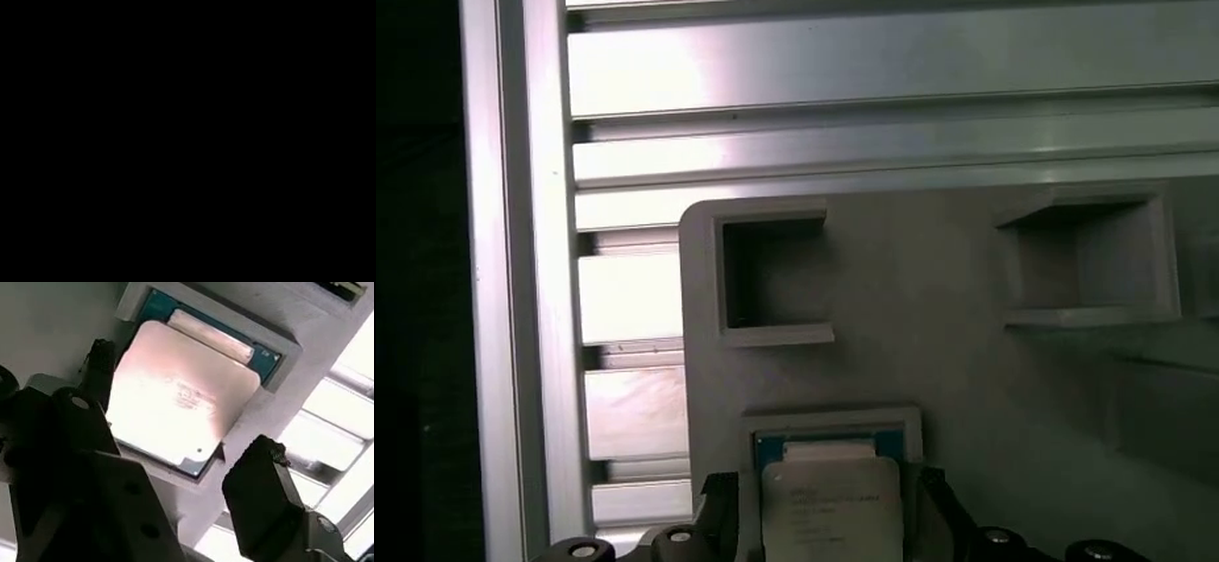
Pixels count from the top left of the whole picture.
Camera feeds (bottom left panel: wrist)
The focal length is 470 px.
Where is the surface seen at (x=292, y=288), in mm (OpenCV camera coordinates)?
(28, -36, 132)

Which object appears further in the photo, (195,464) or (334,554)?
(195,464)

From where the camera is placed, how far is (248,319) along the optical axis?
14.7cm

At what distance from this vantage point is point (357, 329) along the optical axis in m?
0.161

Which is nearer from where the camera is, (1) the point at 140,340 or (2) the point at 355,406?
(1) the point at 140,340

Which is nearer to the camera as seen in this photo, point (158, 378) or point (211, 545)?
point (158, 378)

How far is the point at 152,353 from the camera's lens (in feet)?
0.480

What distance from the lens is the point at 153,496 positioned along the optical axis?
8.8 centimetres

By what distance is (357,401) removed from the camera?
183 millimetres

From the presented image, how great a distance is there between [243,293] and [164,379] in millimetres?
37

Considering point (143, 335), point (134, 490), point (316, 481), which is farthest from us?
point (316, 481)

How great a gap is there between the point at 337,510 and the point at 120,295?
13.0 cm

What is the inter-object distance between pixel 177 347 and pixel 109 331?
27mm

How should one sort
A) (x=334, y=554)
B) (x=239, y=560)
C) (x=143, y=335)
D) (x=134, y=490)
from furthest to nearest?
(x=239, y=560) → (x=143, y=335) → (x=334, y=554) → (x=134, y=490)

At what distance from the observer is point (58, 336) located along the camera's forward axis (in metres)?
0.158

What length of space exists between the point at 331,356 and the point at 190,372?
0.167 feet

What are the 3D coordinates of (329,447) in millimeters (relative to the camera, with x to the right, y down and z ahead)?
(56, 10, 193)

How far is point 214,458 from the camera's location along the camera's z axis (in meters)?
0.170

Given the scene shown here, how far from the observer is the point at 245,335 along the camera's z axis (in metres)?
0.149

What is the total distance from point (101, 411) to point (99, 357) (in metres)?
0.031

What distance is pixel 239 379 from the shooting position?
15.2 cm

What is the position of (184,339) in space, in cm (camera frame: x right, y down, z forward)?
(-0.1, -2.5, 14.5)

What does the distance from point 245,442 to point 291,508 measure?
2.36 inches
